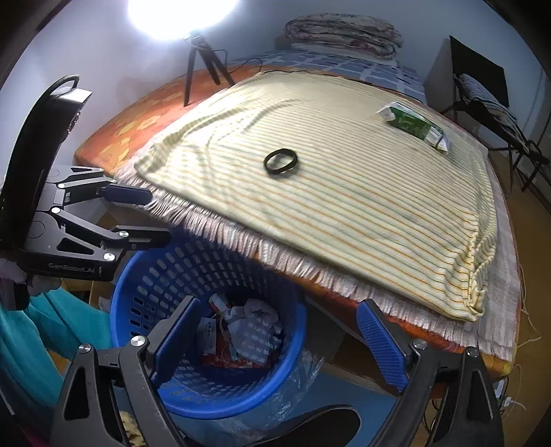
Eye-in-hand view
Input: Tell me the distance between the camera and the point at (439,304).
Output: 14.5 centimeters
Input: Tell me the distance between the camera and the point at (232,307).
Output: 41.4 centimeters
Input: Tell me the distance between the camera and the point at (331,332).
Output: 41.6 centimeters
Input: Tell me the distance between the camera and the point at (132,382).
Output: 4.5 centimeters
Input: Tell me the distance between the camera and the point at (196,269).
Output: 35.5 centimeters
